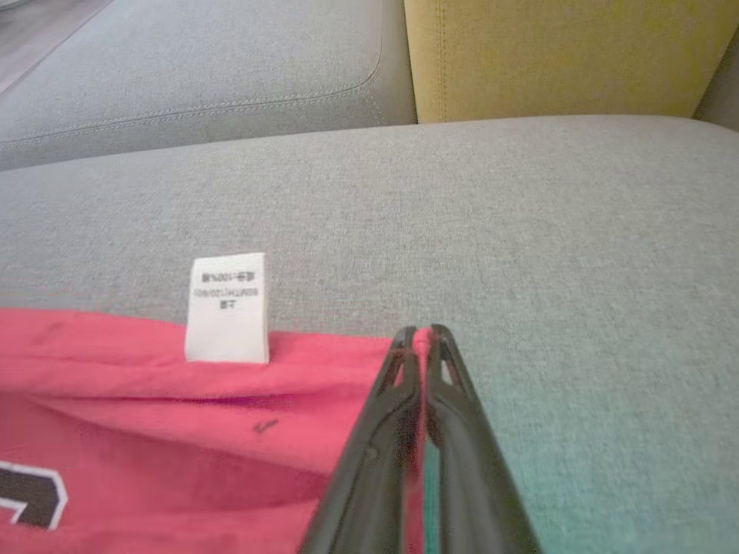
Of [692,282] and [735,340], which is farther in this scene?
[692,282]

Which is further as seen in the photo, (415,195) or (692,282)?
(415,195)

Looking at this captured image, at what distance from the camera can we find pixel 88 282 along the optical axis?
0.755ft

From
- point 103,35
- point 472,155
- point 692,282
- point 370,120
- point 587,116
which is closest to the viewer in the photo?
point 692,282

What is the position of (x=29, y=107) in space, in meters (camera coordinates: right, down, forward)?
(-0.417, -0.208, 0.518)

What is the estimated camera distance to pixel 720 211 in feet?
0.664

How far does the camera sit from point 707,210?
20.4cm

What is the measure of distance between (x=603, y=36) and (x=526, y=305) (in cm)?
30.3

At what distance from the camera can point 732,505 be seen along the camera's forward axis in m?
0.112

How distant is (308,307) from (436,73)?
12.43 inches

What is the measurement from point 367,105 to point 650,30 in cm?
29.0

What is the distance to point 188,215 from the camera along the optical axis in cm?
25.9

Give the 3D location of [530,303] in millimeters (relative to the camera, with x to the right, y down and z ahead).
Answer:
(78, 13, 176)

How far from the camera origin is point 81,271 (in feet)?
0.778

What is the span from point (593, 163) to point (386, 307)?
182 mm

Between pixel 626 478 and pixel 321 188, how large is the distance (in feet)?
0.752

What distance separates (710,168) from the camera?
234 millimetres

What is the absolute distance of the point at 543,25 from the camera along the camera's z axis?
0.325m

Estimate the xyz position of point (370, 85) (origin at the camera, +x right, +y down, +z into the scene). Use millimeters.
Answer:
(3, -225, 466)

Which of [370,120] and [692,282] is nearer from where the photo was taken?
[692,282]

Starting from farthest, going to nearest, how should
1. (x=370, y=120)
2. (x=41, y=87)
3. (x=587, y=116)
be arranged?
(x=41, y=87) → (x=370, y=120) → (x=587, y=116)

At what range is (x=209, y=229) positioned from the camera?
245 millimetres

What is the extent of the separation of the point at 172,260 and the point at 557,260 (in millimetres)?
214
